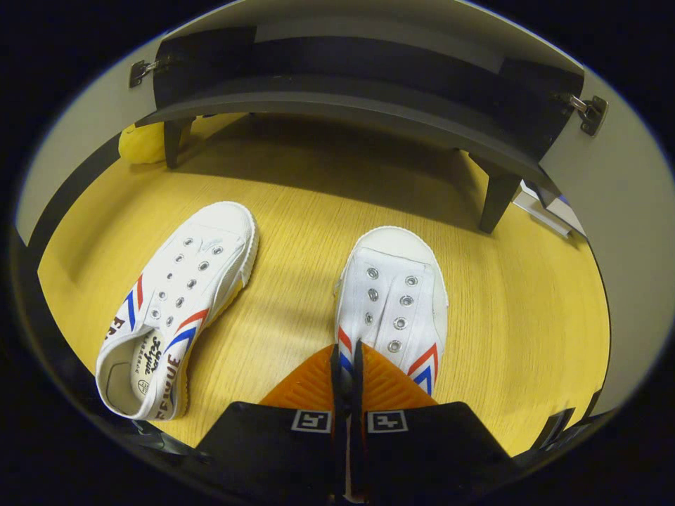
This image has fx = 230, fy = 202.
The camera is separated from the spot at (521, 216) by 27.6 centimeters.
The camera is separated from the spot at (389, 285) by 14.5 centimeters.
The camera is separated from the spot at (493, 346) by 15.0 centimeters.
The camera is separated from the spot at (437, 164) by 31.1 centimeters.
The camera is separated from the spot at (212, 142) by 29.1 centimeters.
